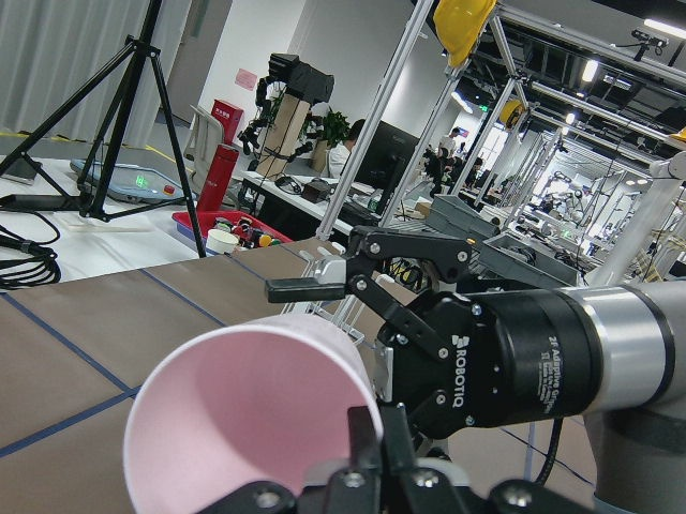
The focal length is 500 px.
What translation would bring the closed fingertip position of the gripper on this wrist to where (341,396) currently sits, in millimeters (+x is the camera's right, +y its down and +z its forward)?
(-14, 2, 55)

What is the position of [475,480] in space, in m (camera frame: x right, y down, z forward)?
(0.189, 0.324, 0.726)

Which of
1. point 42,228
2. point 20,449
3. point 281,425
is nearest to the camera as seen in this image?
point 281,425

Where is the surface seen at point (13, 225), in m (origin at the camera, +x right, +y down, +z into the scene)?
(-0.657, -0.067, 0.981)

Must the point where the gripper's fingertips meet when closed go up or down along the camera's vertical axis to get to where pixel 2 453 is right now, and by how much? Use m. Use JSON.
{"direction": "down", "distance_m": 0.120}

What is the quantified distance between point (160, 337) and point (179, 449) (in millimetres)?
582

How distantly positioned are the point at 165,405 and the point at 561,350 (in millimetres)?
192

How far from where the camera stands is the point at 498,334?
0.810ft

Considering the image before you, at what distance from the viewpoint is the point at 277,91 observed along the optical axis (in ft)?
7.279

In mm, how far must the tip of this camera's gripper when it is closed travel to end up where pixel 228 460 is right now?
70

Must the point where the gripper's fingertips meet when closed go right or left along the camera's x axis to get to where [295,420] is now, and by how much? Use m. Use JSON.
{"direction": "left", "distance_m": 0.034}

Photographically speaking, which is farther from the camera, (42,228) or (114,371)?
(42,228)

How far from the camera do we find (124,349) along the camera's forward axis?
655 millimetres

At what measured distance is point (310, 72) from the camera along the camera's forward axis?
2208mm

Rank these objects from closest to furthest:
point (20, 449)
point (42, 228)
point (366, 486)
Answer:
point (366, 486) < point (20, 449) < point (42, 228)

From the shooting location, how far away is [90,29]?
375.4 centimetres

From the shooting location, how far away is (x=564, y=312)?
0.887 feet

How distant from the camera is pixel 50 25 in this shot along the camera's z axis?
3.486m

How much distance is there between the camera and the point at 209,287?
0.923 m

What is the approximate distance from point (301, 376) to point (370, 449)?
9.3cm

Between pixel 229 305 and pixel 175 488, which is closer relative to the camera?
pixel 175 488

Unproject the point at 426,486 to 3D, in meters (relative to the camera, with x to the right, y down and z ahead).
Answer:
(0.018, 0.050, 0.110)

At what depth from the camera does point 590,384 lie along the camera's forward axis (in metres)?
0.260

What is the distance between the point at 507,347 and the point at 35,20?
4.190m

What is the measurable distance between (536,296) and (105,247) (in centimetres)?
100.0

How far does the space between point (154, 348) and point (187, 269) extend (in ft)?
0.932
